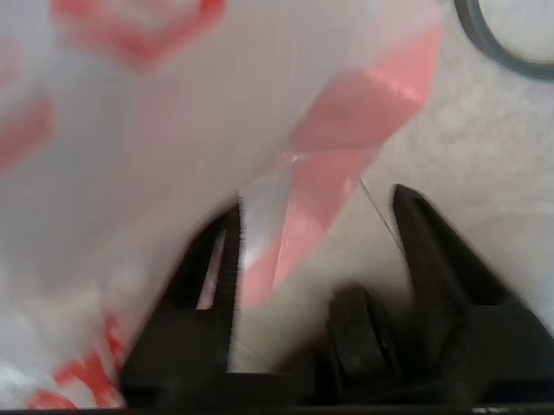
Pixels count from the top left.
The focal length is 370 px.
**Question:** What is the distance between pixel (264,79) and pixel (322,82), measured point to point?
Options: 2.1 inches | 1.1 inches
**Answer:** 2.1 inches

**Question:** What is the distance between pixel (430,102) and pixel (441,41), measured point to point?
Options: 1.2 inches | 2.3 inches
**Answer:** 2.3 inches

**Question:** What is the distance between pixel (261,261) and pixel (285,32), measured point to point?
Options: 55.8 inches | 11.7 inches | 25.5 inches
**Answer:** 11.7 inches

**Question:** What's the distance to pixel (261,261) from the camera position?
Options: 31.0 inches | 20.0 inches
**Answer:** 20.0 inches

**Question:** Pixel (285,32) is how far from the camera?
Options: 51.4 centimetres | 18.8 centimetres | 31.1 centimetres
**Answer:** 31.1 centimetres

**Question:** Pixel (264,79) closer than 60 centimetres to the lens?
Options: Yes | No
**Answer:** Yes

